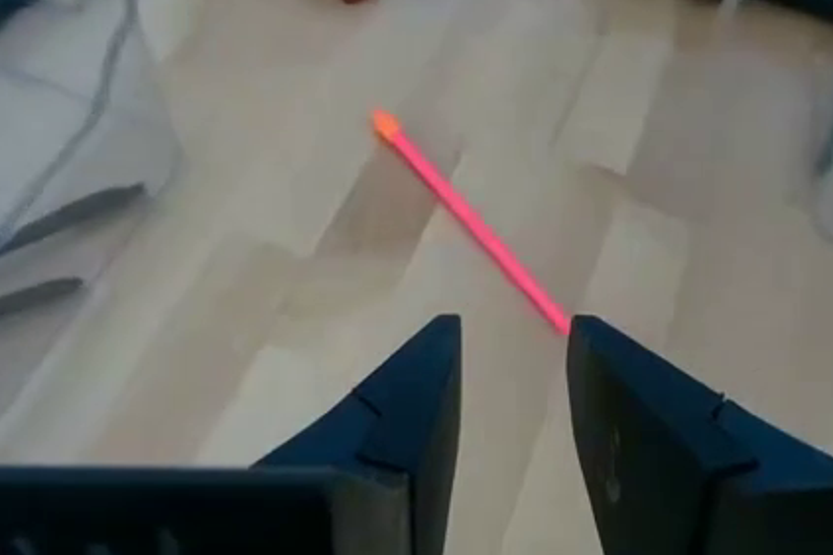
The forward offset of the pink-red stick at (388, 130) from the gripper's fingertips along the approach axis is 11 inches.
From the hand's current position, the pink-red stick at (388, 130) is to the left.
